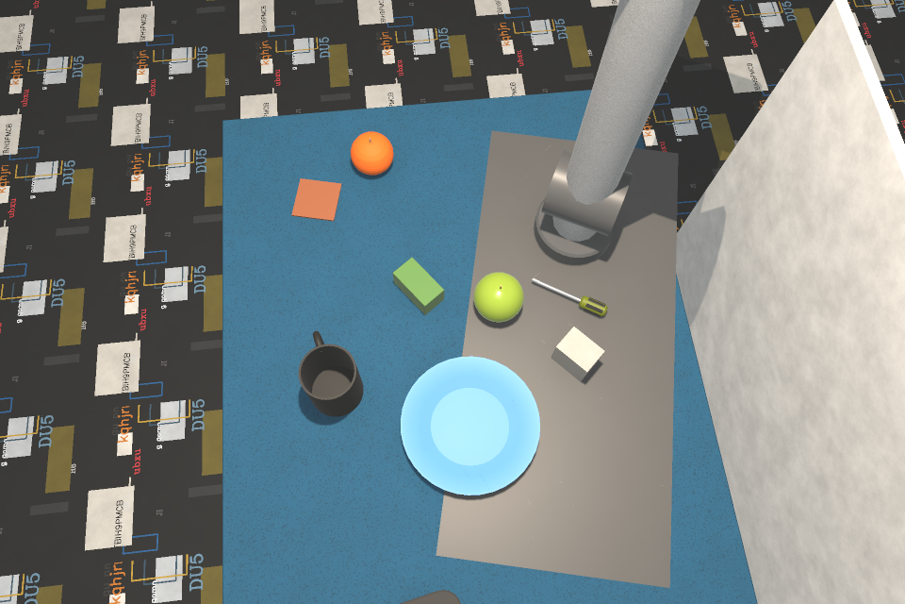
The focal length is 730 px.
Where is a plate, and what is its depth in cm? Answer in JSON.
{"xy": [469, 426], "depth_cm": 106.0}
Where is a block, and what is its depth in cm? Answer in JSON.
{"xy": [419, 286], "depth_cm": 110.0}
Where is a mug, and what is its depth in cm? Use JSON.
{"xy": [331, 378], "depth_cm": 108.2}
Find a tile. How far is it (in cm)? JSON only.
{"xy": [317, 199], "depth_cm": 119.2}
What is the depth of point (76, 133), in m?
2.27
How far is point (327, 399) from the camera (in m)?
0.97
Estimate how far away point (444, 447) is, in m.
1.05
